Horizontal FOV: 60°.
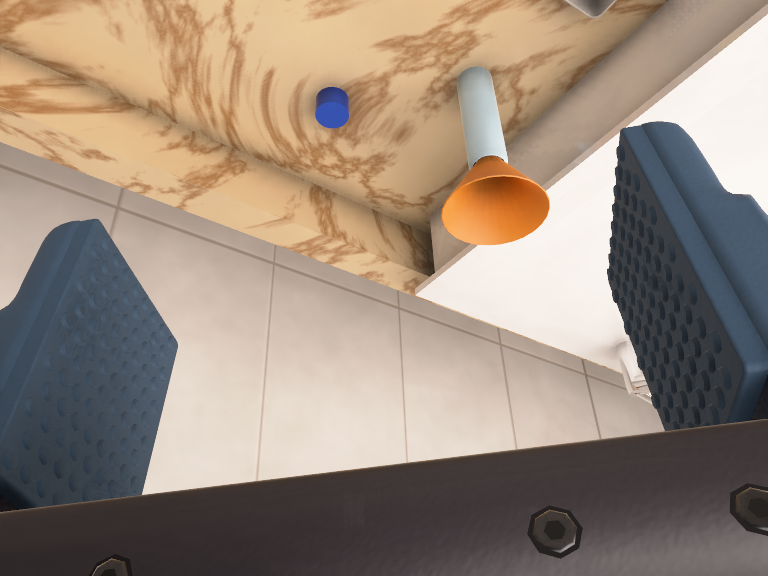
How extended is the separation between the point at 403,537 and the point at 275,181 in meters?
0.797

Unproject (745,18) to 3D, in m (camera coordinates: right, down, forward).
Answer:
(0.320, -0.239, 0.586)

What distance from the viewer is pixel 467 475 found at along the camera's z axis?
6.5 centimetres

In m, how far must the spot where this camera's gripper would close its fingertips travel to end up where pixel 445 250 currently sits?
0.749

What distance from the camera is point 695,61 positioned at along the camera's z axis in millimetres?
618

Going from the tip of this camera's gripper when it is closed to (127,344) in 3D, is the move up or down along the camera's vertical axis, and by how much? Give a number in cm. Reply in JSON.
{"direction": "down", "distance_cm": 1.8}

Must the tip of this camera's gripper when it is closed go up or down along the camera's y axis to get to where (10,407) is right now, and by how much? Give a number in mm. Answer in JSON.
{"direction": "down", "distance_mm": 24}

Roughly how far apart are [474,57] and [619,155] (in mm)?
652

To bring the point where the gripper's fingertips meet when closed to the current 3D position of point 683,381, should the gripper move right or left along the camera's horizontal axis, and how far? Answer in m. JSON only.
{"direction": "right", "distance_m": 0.047}

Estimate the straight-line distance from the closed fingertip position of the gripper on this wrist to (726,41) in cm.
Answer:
56.9

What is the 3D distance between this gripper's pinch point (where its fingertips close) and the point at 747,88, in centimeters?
60.7

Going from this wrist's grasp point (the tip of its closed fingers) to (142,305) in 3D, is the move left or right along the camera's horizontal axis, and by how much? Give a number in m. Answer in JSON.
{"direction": "left", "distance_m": 0.046}

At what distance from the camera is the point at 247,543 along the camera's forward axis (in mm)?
65

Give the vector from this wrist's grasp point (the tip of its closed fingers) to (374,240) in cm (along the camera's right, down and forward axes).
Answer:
(-1.0, -5.6, 75.5)

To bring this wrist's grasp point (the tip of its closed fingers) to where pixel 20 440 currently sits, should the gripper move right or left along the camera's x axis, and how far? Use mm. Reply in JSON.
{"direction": "left", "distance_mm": 48}

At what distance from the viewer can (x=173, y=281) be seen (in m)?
1.327

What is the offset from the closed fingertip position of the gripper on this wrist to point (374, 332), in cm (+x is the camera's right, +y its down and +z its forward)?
(-2.0, 11.4, 145.1)

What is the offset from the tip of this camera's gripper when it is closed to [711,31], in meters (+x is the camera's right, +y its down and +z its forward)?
(0.307, -0.230, 0.482)

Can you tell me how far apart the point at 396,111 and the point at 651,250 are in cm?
70.3

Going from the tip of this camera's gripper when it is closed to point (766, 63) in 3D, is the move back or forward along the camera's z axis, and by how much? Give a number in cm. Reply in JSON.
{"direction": "forward", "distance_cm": 45.2}
